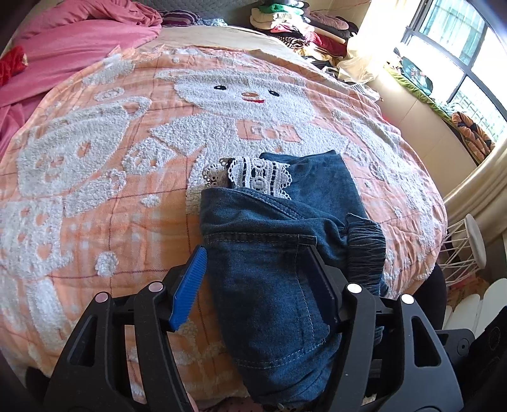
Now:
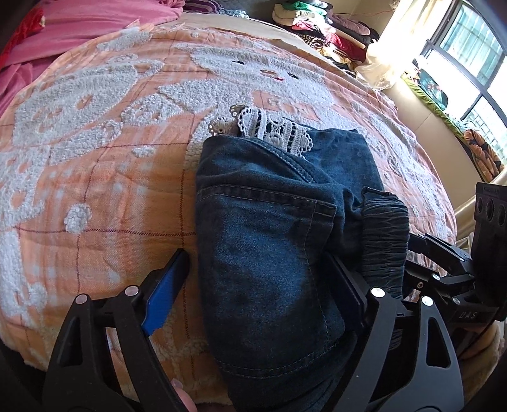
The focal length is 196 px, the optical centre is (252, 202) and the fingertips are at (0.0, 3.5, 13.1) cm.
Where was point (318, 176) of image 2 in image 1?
[300, 209]
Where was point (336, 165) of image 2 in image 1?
[315, 191]
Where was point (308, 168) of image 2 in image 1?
[290, 205]
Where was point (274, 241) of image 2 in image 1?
[269, 270]
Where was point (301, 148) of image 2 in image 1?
[282, 184]
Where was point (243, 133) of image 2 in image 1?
[234, 183]
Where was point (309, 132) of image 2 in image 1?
[288, 169]
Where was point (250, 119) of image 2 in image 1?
[237, 169]
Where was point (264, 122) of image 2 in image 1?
[249, 169]
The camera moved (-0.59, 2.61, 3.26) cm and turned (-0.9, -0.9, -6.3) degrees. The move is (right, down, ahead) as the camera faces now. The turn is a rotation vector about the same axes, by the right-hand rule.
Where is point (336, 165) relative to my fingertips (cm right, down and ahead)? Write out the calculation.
In image 1: (315, 191)
Lens distortion: too large to triangulate
Depth by eye ~ 15.9 cm
Right of the camera ~ 7.4 cm
Down from the camera ~ -3.2 cm
From the fingertips = (right, down, depth) - fingertips = (7.4, -3.2, 15.9) - (0.0, 3.5, 13.1) = (7.4, -6.7, 2.8) cm
Between the fingers? no
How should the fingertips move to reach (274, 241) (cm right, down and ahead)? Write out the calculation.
In image 1: (269, 270)
Lens distortion: too large to triangulate
Depth by eye ~ 9.2 cm
Right of the camera = (x - centre x) * depth / focal length = (274 - 252) * 9.2 / 196 = 1.0 cm
Down from the camera = (y - centre y) * depth / focal length = (241 - 202) * 9.2 / 196 = 1.8 cm
From the fingertips = (right, down, depth) - fingertips = (1.0, 1.8, 9.2) - (0.0, 3.5, 13.1) = (1.0, -1.7, -3.9) cm
Between the fingers? no
